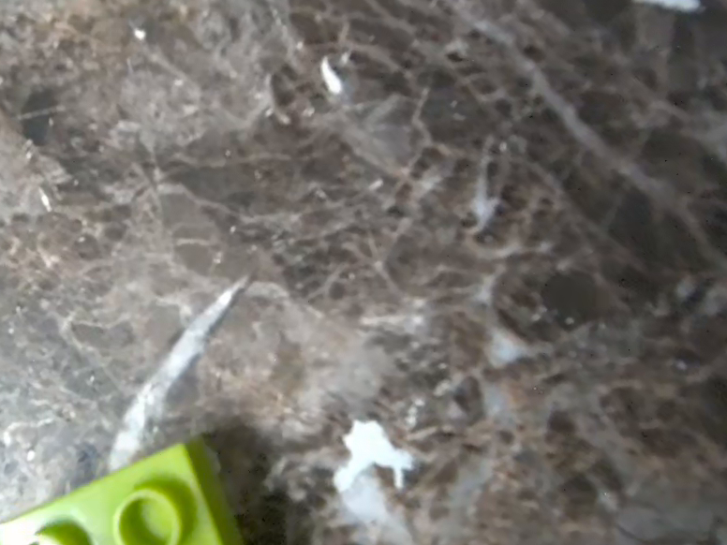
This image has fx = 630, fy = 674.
Based on this photo, what's the distance between the spot at 154,228 and the spot at 333,477? (Unit: millimeters) Format: JSON
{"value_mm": 49}
Based on this photo, what's the distance between the spot at 318,470 and the spot at 572,255? (Unit: millimeters) Format: JSON
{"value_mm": 50}
Based on this photo, what's the distance between the spot at 684,458 and the spot at 33,441? (Unit: millimeters) Format: JSON
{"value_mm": 101}
Please tell me the depth of the spot at 333,477 as seen from the camera. (Unit: millimeters) Format: JSON
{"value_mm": 104}
Is the spot at 684,458 less than 200 mm away from where the picture was taken? Format: JSON
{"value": true}
Can you tell if the spot at 154,228 is more than 220 mm away from the camera? Format: JSON
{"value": false}
